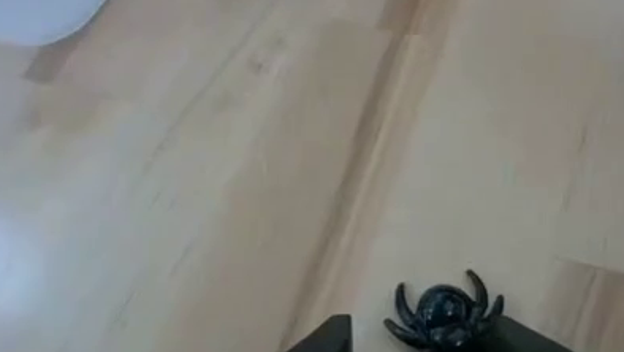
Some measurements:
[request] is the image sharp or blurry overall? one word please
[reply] blurry
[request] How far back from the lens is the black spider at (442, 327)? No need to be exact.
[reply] 12 centimeters.
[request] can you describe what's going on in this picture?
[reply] a wrist or gripper camera is looking down at a pale wooden surface. a shiny black toy spider sits near the bottom right, right by the dark gripper fingers. part of a whitish rounded object pokes in at the top left corner.
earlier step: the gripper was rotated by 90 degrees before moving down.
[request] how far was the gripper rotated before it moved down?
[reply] it was rotated by 90 degrees.
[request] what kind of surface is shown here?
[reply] it's a light wooden surface with visible grain and plank joins.
